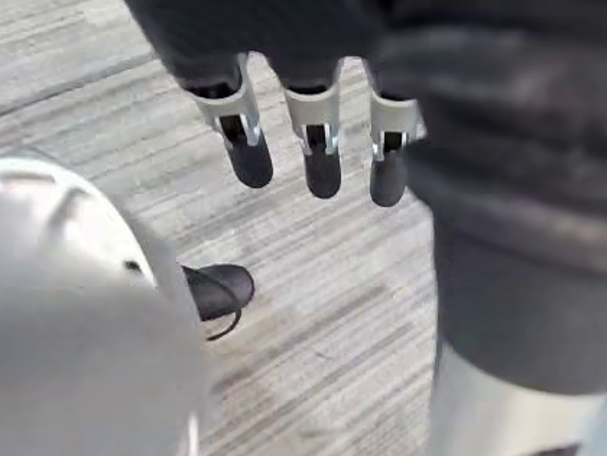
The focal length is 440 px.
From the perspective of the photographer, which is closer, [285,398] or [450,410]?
[450,410]

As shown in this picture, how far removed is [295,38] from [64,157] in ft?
1.918

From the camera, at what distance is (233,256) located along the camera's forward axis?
1.901 feet

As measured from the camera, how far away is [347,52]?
6.6 centimetres

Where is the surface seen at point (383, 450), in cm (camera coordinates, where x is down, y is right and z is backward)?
(29.4, 10.3, -53.8)

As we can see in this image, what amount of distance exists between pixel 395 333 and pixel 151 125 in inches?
16.40

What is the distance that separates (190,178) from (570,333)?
578 millimetres

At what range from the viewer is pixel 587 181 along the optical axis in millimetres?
45

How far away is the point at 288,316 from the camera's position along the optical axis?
56.9 cm

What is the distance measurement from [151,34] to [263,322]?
50.1 cm

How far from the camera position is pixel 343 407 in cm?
54.6

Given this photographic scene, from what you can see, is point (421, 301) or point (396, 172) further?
point (421, 301)

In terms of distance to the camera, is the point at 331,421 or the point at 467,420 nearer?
the point at 467,420

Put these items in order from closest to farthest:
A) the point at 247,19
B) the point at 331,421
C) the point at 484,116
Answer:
the point at 484,116
the point at 247,19
the point at 331,421

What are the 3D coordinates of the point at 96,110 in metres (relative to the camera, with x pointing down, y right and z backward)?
(-0.139, -0.249, -0.599)

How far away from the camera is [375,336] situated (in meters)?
0.578

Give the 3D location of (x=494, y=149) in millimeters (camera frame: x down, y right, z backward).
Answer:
(-9, 22, -50)

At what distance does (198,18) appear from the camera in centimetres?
7.5

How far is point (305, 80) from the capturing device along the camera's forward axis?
0.123 meters

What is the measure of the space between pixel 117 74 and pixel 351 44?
0.621 metres

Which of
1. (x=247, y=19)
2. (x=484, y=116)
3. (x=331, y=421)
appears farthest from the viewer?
(x=331, y=421)

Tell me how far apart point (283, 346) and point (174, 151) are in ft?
0.936

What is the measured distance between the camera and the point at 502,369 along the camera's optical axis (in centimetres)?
5.5
